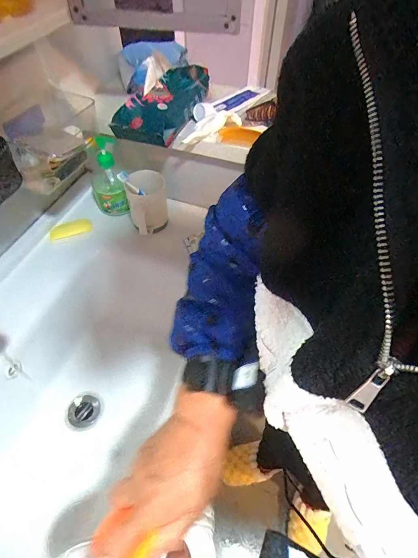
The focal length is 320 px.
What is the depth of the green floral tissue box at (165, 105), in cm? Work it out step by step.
Edge pixels: (195, 64), (132, 141)
Real span ~ 18.8 cm
Apparent span = sqrt((195 - 132)**2 + (141 - 64)**2) = 99 px
Distance = focal length * real span / apparent span = 320 * 18.8 / 99 = 60.8 cm
